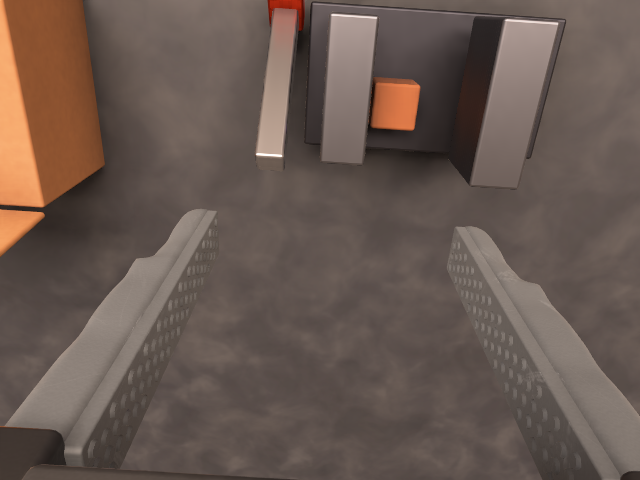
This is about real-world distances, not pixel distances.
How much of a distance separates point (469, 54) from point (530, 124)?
2.42 inches

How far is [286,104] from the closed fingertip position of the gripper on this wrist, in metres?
0.13

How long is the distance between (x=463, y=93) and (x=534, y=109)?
5.2 cm

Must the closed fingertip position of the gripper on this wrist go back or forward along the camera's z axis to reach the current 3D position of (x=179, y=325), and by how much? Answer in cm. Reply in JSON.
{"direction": "back", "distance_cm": 4.4}

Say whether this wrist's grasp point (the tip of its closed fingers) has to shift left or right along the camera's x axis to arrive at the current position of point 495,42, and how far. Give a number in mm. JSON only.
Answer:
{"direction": "right", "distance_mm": 82}

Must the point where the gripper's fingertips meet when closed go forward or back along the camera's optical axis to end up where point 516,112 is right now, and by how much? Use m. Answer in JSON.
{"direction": "forward", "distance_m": 0.079}

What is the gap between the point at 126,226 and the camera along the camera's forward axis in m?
0.40

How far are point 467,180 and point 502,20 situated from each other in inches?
3.22

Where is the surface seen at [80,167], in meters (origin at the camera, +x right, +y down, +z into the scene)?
(-0.168, -0.051, 0.335)

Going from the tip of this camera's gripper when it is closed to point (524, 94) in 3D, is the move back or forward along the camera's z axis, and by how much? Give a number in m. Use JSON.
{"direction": "forward", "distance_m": 0.075}

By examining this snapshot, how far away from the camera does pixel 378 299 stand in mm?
423

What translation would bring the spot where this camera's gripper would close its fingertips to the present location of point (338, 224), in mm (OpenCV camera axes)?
(10, -13, 225)

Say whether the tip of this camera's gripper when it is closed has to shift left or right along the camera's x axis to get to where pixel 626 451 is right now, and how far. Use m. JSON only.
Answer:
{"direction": "right", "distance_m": 0.045}

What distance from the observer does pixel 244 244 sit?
15.85 inches

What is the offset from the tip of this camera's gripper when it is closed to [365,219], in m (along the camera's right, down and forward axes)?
(0.032, -0.017, 0.222)

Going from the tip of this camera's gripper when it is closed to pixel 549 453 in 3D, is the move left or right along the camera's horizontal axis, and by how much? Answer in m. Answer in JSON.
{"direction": "right", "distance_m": 0.039}

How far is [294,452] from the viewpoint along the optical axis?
50.8 centimetres

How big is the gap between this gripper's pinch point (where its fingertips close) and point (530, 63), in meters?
0.15

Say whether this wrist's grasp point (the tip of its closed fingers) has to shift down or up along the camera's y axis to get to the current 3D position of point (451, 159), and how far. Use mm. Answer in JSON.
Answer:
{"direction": "up", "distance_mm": 51}

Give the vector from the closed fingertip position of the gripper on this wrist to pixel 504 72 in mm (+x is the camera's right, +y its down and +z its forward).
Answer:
(87, -84, 71)
